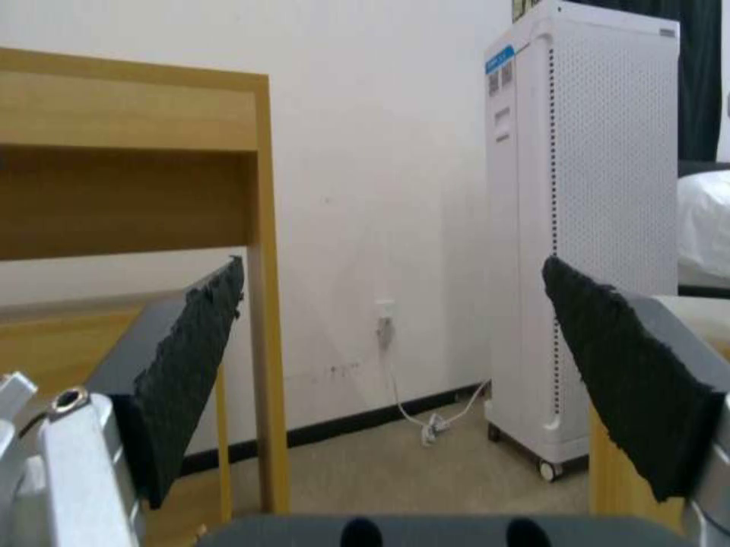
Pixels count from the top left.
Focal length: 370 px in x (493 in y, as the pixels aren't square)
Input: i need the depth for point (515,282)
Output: Depth: 45.9 in.
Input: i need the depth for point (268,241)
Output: Depth: 25.3 in.
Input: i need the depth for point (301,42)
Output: Depth: 54.2 in.
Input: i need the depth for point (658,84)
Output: Depth: 44.1 in.
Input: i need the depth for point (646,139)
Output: Depth: 44.1 in.
